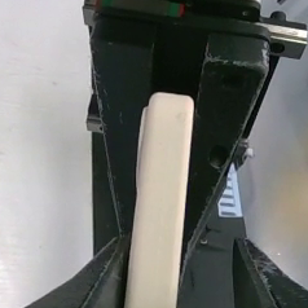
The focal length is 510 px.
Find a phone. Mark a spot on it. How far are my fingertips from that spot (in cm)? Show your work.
Where the fingertips would meet: at (182, 249), depth ≈ 14.9 cm
Phone: at (156, 234), depth ≈ 12.5 cm
Forward = object depth − fingertip depth = 12.5 − 14.9 = -2.4 cm
Right of the fingertips ≈ -0.6 cm
Down from the fingertips ≈ -0.6 cm
Total distance = √(forward² + right² + down²) = √((-2.4)² + (-0.6)² + (-0.6)²) = 2.5 cm
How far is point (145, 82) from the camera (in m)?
0.177
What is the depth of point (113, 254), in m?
0.125
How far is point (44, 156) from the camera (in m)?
0.503
